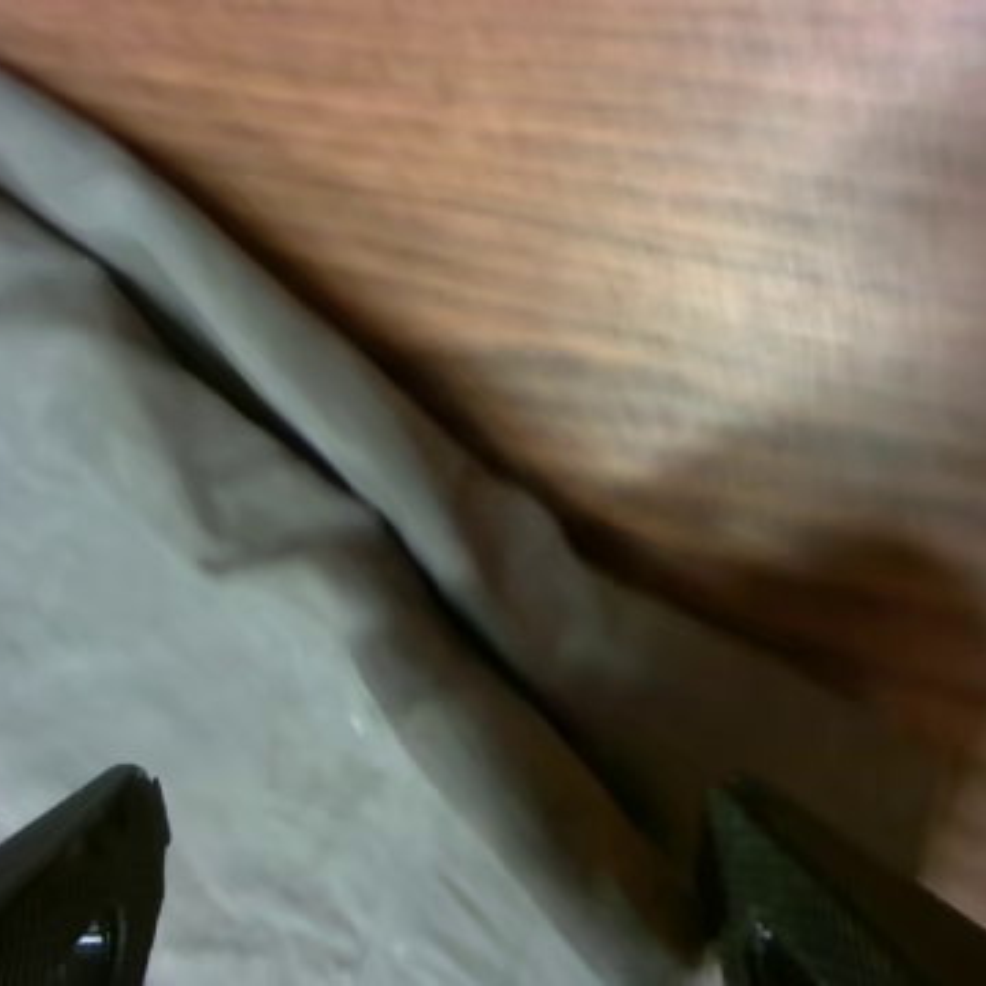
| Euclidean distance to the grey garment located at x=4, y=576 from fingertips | 6 inches |
